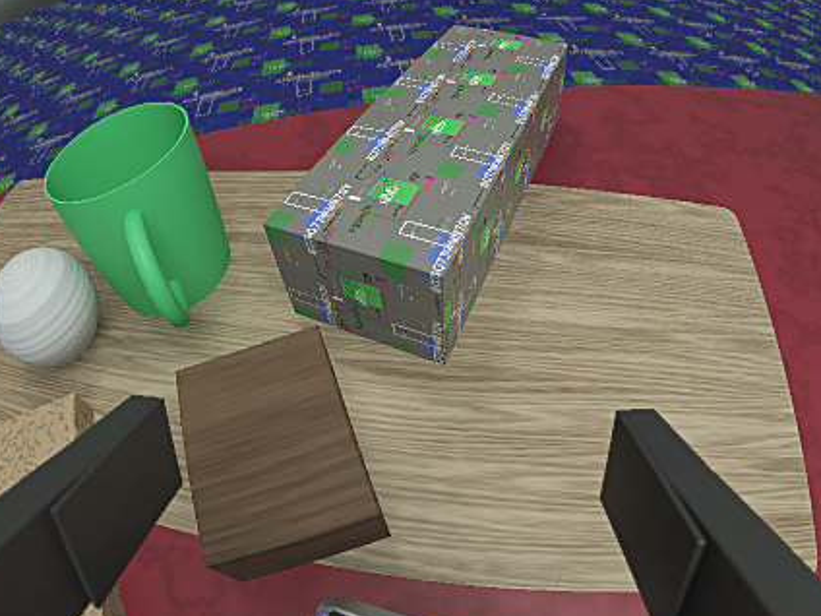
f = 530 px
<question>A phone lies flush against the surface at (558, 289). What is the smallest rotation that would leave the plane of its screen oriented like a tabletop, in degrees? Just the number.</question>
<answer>0</answer>
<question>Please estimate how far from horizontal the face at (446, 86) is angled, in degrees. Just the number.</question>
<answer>0</answer>
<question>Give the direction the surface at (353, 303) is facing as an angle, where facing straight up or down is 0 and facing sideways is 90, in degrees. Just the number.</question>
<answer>90</answer>
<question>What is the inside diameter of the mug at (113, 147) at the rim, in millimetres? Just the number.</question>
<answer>81</answer>
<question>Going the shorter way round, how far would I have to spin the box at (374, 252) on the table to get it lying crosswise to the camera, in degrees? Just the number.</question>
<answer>66</answer>
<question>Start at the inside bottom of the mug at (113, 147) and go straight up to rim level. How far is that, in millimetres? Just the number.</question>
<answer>88</answer>
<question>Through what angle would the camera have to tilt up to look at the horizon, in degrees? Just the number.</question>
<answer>52</answer>
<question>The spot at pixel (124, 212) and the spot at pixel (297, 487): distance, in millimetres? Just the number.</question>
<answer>145</answer>
